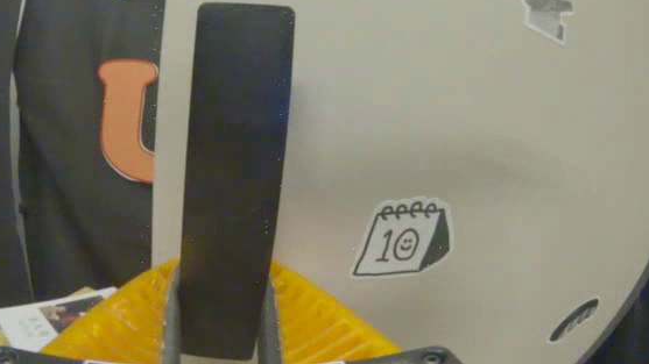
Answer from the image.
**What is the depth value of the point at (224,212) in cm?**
About 12.1 cm.

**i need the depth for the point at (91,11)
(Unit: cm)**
About 75.1 cm.

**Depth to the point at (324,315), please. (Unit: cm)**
About 11.8 cm.

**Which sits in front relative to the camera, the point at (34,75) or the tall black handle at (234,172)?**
The tall black handle at (234,172).

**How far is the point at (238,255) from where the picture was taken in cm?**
About 12.5 cm.

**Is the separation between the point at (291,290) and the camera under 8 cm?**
No.

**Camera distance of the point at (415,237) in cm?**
About 17.5 cm.

